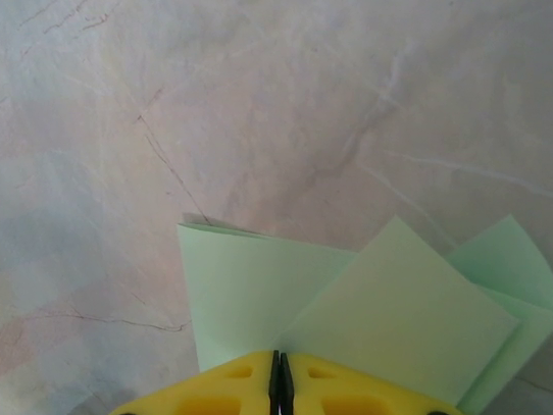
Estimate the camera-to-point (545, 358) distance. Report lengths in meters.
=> 0.059 meters
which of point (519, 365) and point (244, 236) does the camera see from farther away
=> point (244, 236)
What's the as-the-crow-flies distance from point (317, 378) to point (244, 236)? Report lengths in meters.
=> 0.033 meters
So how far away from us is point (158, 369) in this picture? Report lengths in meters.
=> 0.127 meters
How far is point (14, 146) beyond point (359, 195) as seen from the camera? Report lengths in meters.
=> 0.071 meters
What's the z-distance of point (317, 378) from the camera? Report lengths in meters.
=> 0.074 meters
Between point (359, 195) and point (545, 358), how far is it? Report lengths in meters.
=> 0.037 meters
